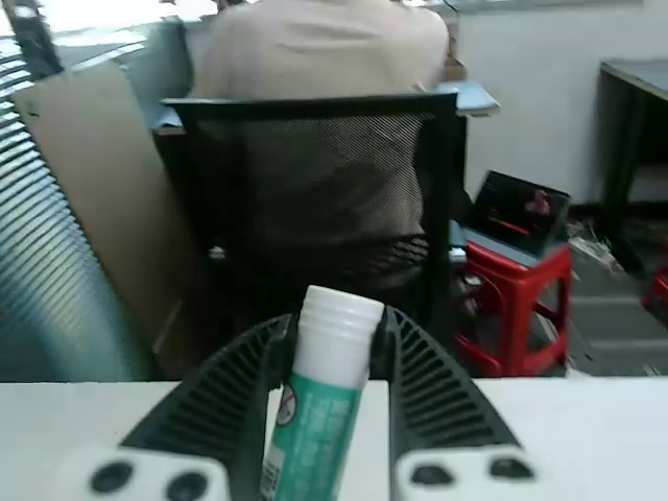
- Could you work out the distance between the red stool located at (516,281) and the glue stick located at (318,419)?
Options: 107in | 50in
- 50in
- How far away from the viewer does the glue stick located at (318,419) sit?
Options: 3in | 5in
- 5in
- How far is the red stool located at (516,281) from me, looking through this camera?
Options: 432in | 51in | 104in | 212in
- 51in
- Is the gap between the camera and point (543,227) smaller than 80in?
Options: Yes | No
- Yes
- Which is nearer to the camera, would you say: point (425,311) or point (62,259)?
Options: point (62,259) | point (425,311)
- point (425,311)
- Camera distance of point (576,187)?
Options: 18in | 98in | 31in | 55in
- 98in
